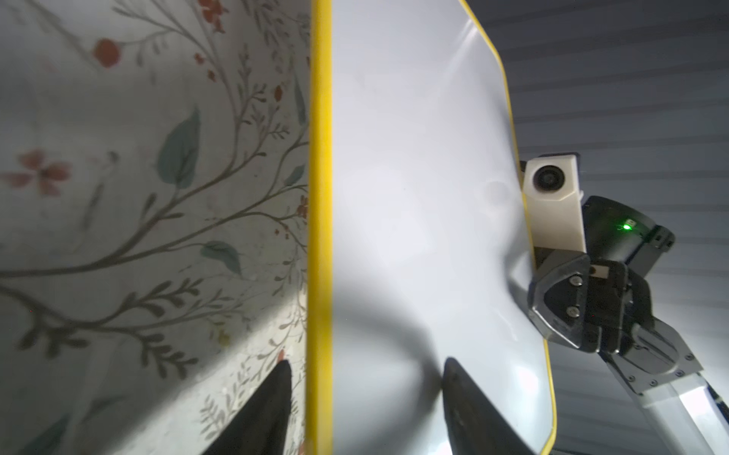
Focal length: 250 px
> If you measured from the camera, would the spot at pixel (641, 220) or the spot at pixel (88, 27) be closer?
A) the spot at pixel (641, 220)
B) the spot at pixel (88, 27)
B)
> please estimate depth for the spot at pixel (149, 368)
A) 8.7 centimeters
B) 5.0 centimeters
A)
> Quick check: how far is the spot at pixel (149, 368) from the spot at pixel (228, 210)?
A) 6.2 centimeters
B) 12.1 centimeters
A)
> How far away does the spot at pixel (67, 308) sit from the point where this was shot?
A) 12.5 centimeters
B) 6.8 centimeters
B)
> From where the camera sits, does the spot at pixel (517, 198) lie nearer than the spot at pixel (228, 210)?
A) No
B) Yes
A)
